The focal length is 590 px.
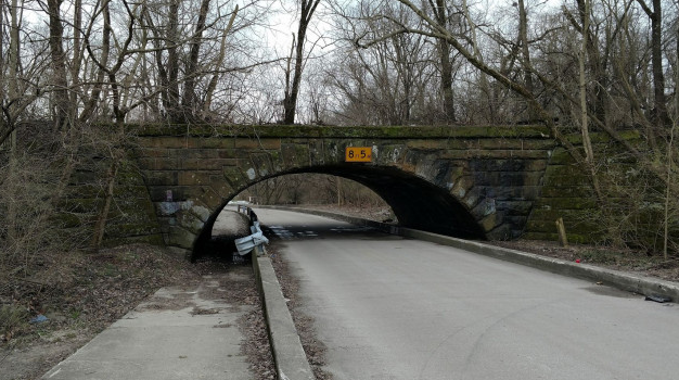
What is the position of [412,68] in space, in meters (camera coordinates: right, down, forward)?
(3.62, -6.00, 29.22)

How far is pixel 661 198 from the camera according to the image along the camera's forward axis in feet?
33.3

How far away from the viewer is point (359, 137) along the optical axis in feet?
48.7

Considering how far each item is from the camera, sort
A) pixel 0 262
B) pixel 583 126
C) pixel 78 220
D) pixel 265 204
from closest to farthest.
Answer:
pixel 0 262 → pixel 78 220 → pixel 583 126 → pixel 265 204

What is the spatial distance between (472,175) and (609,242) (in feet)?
12.1

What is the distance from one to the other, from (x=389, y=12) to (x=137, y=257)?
579 inches

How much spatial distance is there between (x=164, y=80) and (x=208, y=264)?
441 cm

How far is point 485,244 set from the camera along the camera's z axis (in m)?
13.0

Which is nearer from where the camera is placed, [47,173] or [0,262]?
[0,262]

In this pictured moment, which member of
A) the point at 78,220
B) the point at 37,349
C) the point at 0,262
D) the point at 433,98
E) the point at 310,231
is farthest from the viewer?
the point at 433,98

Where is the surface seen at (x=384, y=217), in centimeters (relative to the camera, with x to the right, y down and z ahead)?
(240, 148, 3154)

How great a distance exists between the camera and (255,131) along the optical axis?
13698 millimetres

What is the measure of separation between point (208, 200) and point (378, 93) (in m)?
20.9

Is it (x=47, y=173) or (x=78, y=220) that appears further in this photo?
(x=78, y=220)

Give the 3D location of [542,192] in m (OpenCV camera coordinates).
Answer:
(5.30, 0.07, 15.45)

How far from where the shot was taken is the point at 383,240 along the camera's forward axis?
17.6 metres

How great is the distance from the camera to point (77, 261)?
924 cm

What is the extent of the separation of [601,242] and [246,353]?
11.1 m

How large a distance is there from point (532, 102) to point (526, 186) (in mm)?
2167

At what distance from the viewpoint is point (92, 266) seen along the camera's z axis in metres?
9.63

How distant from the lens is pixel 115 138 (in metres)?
10.7

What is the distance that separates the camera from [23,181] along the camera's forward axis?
27.8ft

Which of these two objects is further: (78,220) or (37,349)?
(78,220)
